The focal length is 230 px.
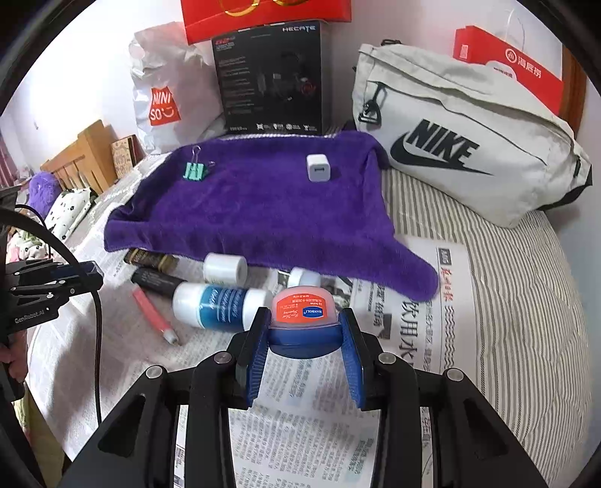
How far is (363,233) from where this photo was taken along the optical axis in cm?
18.7

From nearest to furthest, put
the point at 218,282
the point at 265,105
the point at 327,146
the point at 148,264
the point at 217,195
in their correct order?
the point at 218,282, the point at 148,264, the point at 217,195, the point at 327,146, the point at 265,105

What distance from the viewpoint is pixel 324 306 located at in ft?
0.37

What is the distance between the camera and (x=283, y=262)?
0.20 meters

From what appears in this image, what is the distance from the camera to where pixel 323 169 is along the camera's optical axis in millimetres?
277

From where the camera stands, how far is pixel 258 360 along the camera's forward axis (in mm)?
81

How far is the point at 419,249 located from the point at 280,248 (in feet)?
0.44

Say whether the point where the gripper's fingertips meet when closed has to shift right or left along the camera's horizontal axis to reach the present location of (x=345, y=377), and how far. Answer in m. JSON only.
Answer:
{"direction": "right", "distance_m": 0.027}

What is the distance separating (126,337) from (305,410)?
176 mm

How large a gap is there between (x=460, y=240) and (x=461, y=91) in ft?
0.65

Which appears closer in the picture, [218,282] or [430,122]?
[218,282]

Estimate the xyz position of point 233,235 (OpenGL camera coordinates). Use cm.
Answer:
(-6.1, 1.7, -19.1)

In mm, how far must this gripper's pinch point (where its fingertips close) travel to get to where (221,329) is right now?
70

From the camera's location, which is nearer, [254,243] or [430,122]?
[254,243]

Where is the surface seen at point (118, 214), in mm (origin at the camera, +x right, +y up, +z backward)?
(-250, 54, -232)

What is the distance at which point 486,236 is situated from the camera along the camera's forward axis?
225mm

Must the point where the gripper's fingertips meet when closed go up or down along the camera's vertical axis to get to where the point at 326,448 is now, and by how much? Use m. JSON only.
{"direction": "down", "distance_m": 0.089}

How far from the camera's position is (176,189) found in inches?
12.10

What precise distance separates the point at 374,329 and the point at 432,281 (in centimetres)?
6.2

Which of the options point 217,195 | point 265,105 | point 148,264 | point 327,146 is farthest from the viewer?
point 265,105

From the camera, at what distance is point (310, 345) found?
0.10m

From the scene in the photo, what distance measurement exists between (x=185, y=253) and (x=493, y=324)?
12.25 inches

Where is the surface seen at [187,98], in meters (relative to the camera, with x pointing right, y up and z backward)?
(-0.225, 0.300, -0.324)

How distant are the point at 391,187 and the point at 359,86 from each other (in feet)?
0.55

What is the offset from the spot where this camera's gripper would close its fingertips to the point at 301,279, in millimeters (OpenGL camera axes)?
(-4, 18, -47)

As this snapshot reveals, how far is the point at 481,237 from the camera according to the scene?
22.4 centimetres

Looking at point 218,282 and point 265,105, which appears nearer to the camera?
point 218,282
